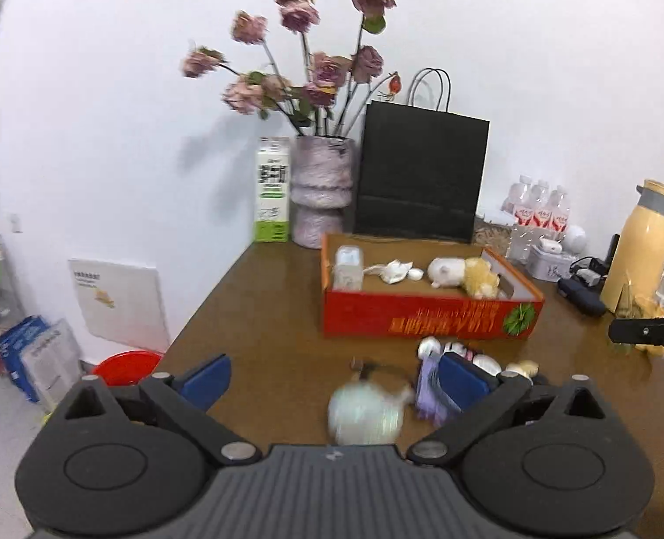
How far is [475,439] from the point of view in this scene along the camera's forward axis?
0.201 ft

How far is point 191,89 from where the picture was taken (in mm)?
682

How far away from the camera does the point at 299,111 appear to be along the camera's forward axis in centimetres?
58.1

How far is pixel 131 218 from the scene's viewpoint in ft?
2.729

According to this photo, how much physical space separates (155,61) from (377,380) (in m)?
0.910

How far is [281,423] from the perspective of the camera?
28.1cm

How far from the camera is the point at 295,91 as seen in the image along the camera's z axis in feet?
1.834

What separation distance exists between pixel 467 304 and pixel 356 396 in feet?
0.731

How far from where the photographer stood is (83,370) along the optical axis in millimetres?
1108

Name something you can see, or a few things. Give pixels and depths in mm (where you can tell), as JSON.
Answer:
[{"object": "milk carton", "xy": [273, 192], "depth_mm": 677}, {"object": "red cardboard box", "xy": [426, 319], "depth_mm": 408}, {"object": "red basin", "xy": [128, 365], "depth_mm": 922}, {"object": "white-and-yellow plush toy", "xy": [463, 273], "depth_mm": 552}, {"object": "crumpled tissue", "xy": [393, 271], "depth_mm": 572}, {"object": "yellow thermos", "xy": [641, 245]}]

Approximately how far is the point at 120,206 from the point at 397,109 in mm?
809

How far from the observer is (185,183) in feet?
2.567

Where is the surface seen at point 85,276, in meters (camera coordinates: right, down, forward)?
(-0.877, 0.020, 0.919)

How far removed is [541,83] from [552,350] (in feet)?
2.119

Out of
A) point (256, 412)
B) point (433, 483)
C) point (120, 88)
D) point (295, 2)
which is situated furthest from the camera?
point (120, 88)

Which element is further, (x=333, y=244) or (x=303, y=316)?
(x=333, y=244)

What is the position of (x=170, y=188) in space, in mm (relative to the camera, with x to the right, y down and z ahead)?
(-436, -221, 789)
